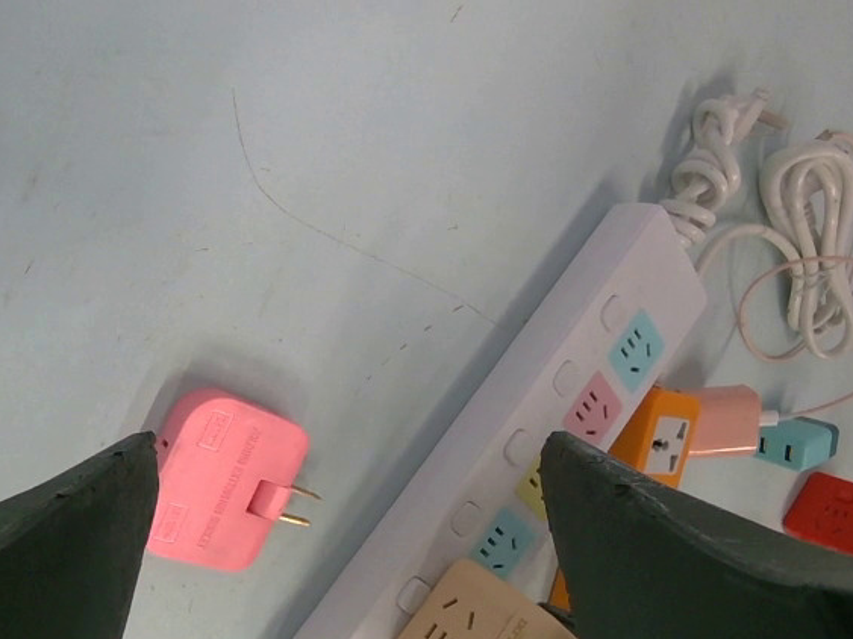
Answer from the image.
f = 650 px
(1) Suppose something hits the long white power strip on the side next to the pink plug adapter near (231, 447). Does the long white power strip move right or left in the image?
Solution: right
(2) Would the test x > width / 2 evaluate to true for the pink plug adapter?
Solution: no
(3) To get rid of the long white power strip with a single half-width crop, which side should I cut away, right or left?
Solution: right
